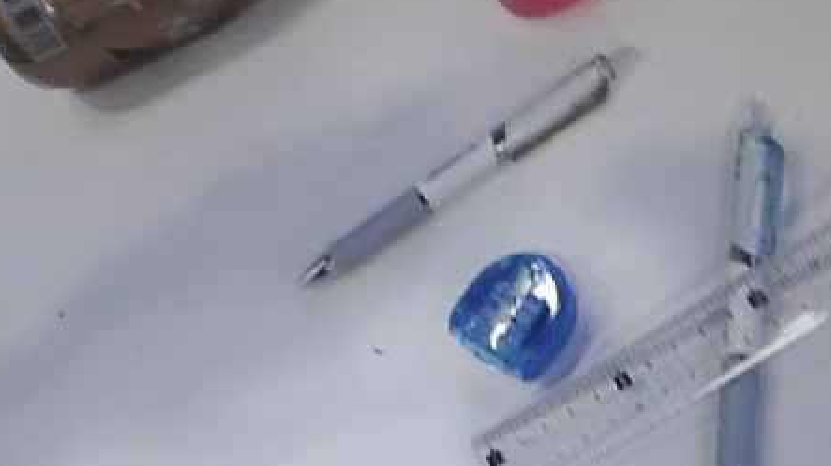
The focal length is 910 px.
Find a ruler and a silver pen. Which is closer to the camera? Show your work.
Ruler: at (550, 448), depth ≈ 29.8 cm
Silver pen: at (584, 86), depth ≈ 33.2 cm
Depths: 29.8 < 33.2
Answer: ruler
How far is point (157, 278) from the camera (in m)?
0.359
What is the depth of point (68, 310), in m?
0.365
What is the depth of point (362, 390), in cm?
32.3
